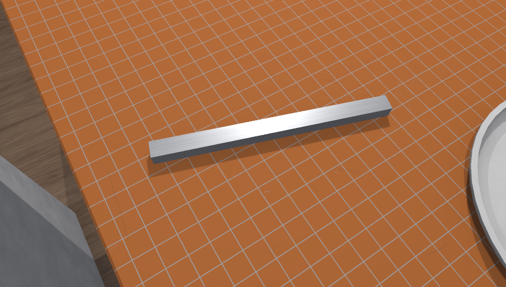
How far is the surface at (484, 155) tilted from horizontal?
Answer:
About 22 deg.
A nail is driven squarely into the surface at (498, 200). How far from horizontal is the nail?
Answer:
About 90 deg.
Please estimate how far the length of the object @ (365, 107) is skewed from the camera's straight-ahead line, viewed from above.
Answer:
About 71 deg.
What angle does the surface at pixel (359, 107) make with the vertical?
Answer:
About 90 deg.
